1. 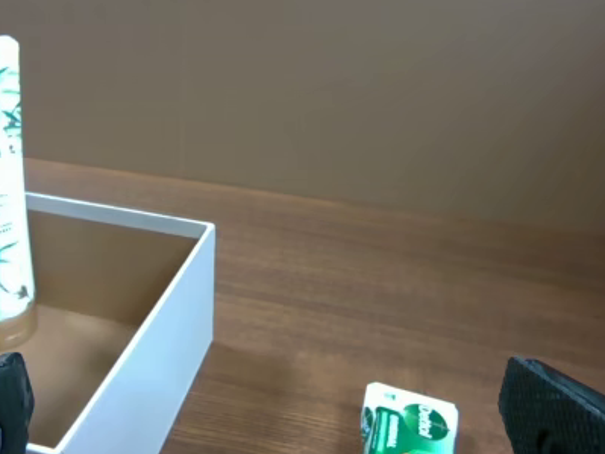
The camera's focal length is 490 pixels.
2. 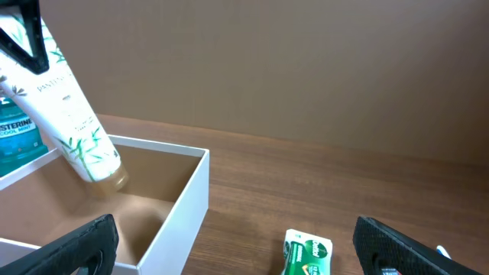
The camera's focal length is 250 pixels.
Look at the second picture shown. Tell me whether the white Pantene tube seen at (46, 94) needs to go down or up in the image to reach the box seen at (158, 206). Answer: Down.
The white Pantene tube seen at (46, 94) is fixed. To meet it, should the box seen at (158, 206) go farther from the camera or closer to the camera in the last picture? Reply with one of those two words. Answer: Closer.
